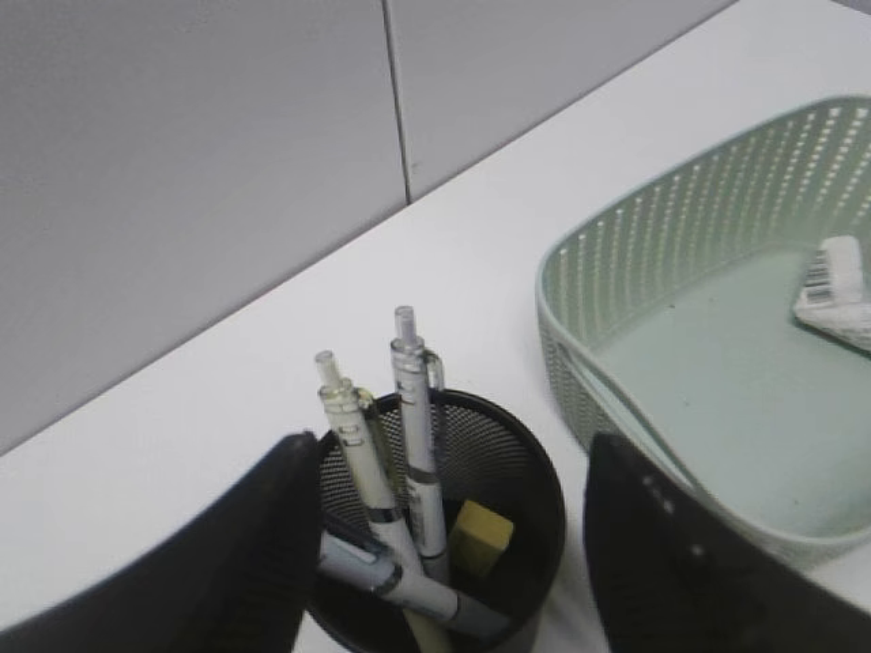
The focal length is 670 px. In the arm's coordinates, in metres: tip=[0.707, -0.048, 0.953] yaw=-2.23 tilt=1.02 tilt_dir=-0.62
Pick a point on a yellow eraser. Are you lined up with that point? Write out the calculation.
Yellow eraser: pixel (481, 532)
Going straight down, the gripper lands at: (467, 643)
Error right in the picture ~ 0.006 m
Error up in the picture ~ 0.030 m
Picture right, in the arm's axes = (cos(yaw), sin(yaw)) = (cos(-2.23), sin(-2.23)) = (-0.612, -0.790)
Picture up, in the arm's axes = (-sin(yaw), cos(yaw)) = (0.790, -0.612)
Move = error right * picture right + error up * picture up = 0.006 * (-0.612, -0.790) + 0.030 * (0.790, -0.612) = (0.020, -0.023) m
Goal = tip + move = (0.707, -0.048) + (0.020, -0.023) = (0.727, -0.071) m
Distance to move = sqrt(0.020**2 + (-0.023)**2) = 0.030 m
Lined up (within 0.02 m)? 0.030 >= 0.02, so no
